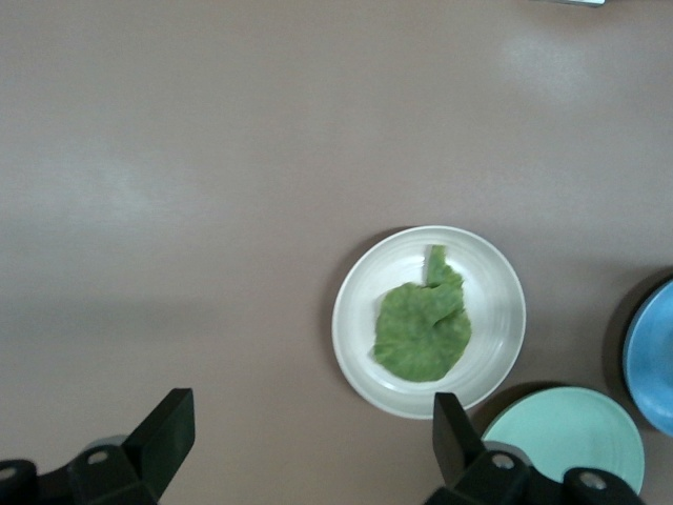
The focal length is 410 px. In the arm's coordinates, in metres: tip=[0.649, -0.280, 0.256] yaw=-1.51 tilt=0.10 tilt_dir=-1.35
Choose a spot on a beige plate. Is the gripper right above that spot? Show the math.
Beige plate: pixel (494, 285)
Where the gripper would land: (305, 300)
Offset right in the image: about 0.195 m
Offset up in the image: about 0.011 m
Image right, in the arm's axes = (cos(yaw), sin(yaw)) = (cos(-1.51), sin(-1.51)) = (0.061, -0.998)
Image up, in the arm's axes = (-sin(yaw), cos(yaw)) = (0.998, 0.061)
Move = offset right * image right + offset up * image up = 0.195 * (0.061, -0.998) + 0.011 * (0.998, 0.061) = (0.023, -0.194) m
Target = tip + move = (0.649, -0.280) + (0.023, -0.194) = (0.672, -0.474) m
Distance to move = sqrt(0.023^2 + (-0.194)^2) = 0.195 m
Lined up (within 0.02 m)? 0.195 >= 0.02, so no
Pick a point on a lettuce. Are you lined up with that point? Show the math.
Lettuce: pixel (423, 327)
Where the gripper would land: (305, 300)
Offset right in the image: about 0.118 m
Offset up in the image: about -0.029 m
Image right, in the arm's axes = (cos(yaw), sin(yaw)) = (cos(-1.51), sin(-1.51)) = (0.061, -0.998)
Image up, in the arm's axes = (-sin(yaw), cos(yaw)) = (0.998, 0.061)
Move = offset right * image right + offset up * image up = 0.118 * (0.061, -0.998) + (-0.029) * (0.998, 0.061) = (-0.022, -0.120) m
Target = tip + move = (0.649, -0.280) + (-0.022, -0.120) = (0.627, -0.400) m
Distance to move = sqrt((-0.022)^2 + (-0.120)^2) = 0.122 m
Lined up (within 0.02 m)? 0.122 >= 0.02, so no
